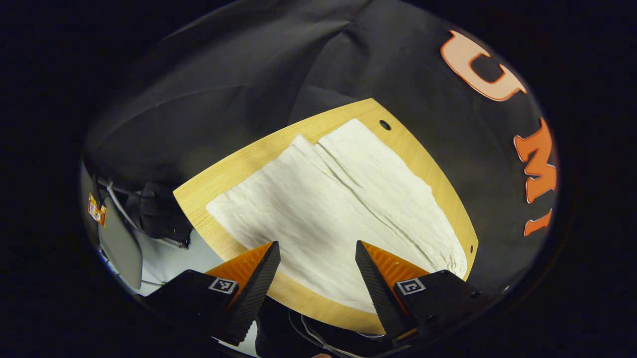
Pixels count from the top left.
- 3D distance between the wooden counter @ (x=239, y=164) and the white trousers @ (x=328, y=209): 176 millimetres
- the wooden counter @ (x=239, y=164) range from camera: 247 millimetres
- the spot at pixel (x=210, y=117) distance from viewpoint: 449 millimetres
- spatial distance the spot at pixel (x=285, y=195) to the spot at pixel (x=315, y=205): 52 millimetres
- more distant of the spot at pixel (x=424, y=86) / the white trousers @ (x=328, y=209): the spot at pixel (x=424, y=86)
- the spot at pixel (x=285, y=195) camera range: 255 millimetres
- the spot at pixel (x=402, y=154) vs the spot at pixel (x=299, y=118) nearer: the spot at pixel (x=402, y=154)
